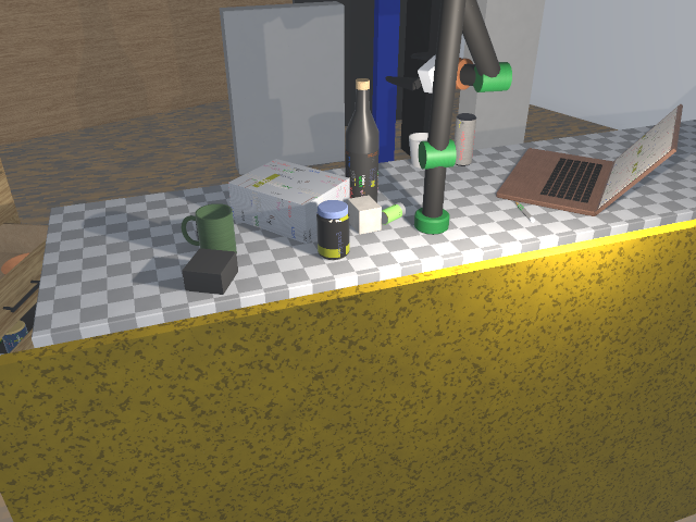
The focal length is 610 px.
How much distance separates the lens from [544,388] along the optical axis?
41.06 inches

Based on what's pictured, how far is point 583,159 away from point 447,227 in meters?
0.58

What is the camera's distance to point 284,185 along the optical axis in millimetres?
1344

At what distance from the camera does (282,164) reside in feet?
4.74

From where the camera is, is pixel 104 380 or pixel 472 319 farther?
pixel 472 319

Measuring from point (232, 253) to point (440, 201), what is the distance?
1.509 feet

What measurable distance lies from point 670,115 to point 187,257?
121.3 centimetres

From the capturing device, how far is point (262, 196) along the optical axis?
131.6 cm

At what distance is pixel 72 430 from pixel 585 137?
1642 millimetres

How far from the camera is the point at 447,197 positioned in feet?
4.93

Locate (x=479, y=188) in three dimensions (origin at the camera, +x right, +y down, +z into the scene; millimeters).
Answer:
(331, -183, 1546)

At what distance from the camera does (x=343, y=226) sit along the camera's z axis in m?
1.21

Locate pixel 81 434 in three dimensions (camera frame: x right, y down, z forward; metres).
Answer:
(-0.336, 0.218, 0.770)

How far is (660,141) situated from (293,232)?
863 millimetres

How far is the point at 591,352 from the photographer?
3.401ft

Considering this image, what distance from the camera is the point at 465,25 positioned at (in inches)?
45.04

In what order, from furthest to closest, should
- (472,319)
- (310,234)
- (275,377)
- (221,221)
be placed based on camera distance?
(310,234)
(221,221)
(472,319)
(275,377)

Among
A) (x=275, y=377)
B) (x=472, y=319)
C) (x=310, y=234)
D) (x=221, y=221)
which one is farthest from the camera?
(x=310, y=234)

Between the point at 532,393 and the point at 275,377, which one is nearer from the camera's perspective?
the point at 275,377

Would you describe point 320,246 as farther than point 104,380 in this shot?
Yes

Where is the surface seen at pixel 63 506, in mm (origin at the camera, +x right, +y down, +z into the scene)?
(-380, 328, 818)

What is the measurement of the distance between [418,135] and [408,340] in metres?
0.93

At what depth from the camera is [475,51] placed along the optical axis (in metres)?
1.20
